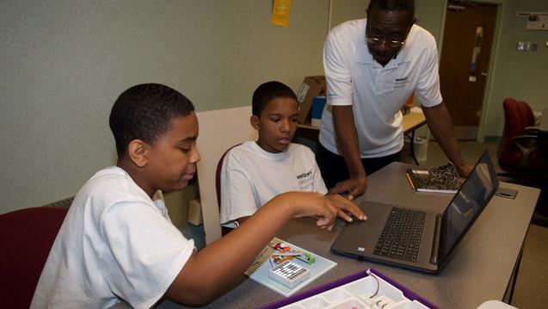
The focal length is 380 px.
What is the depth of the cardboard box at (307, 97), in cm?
302.7
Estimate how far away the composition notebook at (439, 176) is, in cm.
162.1
